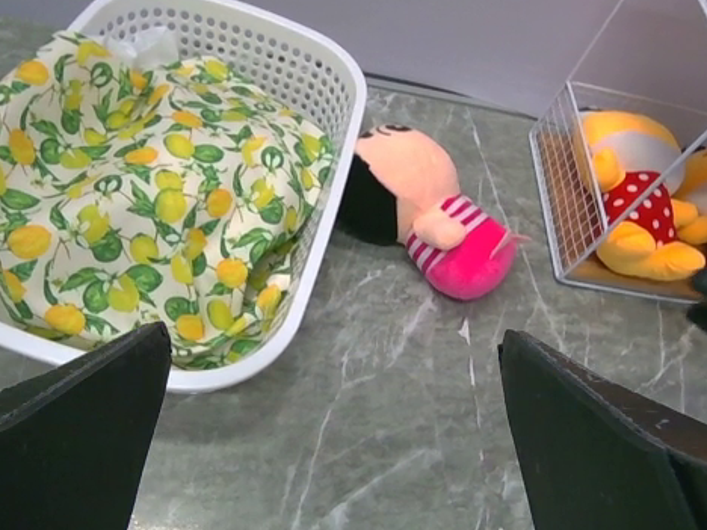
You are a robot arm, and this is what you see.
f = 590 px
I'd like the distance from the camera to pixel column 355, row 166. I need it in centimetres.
Looks like 46.7 centimetres.

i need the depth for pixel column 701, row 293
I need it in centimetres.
About 37.8 centimetres.

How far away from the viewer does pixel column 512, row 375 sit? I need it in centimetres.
The depth is 13.6 centimetres.

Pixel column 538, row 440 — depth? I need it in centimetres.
It's 11.7 centimetres away.

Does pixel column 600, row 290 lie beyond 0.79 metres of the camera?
nope

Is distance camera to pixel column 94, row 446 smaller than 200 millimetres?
yep

